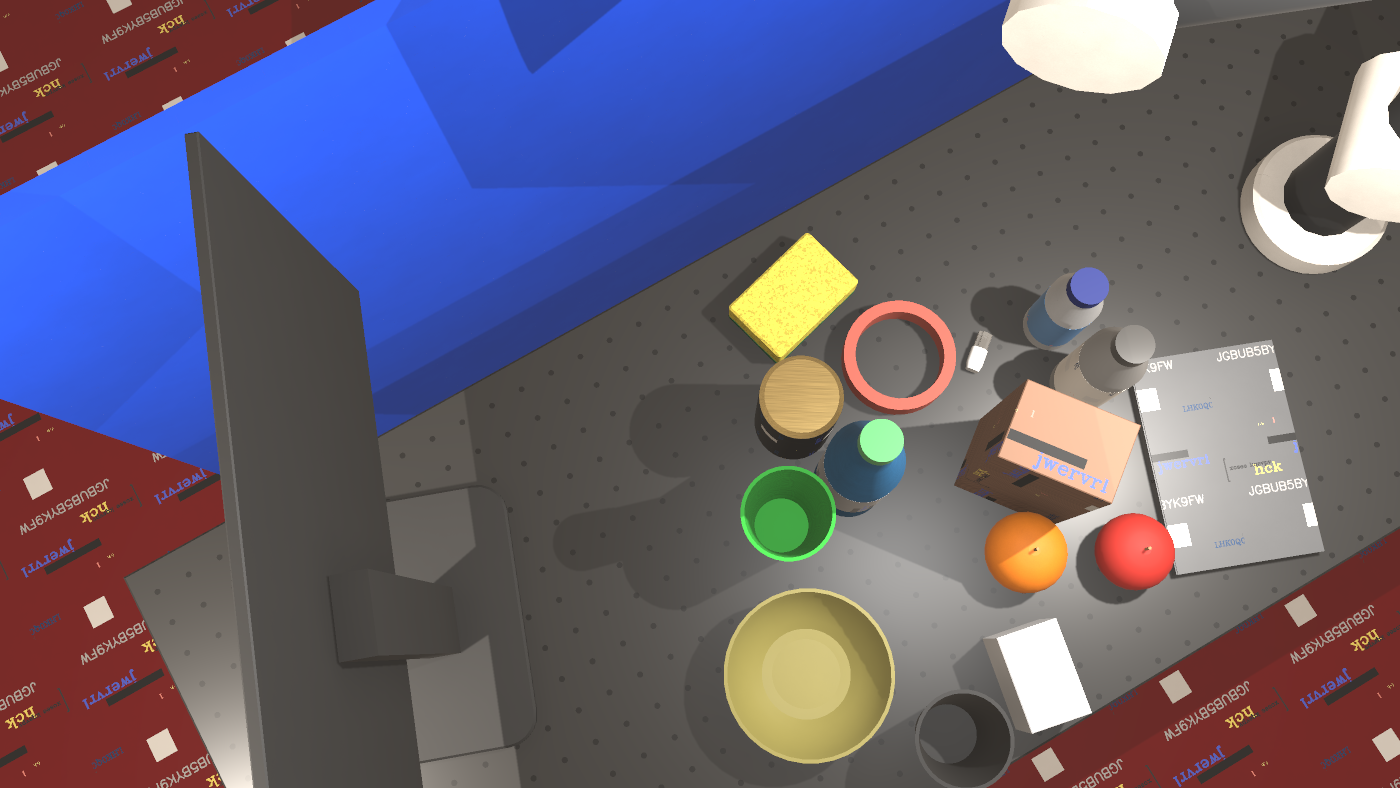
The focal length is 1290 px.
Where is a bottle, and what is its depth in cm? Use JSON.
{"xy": [1104, 364], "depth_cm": 99.9}
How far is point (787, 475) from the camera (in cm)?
102.3
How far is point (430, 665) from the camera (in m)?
1.074
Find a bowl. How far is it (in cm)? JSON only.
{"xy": [809, 675], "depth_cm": 107.5}
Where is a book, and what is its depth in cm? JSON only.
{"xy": [1224, 458], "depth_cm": 109.8}
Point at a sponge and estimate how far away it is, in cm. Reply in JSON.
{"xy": [792, 298], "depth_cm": 110.8}
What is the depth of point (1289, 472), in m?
1.096
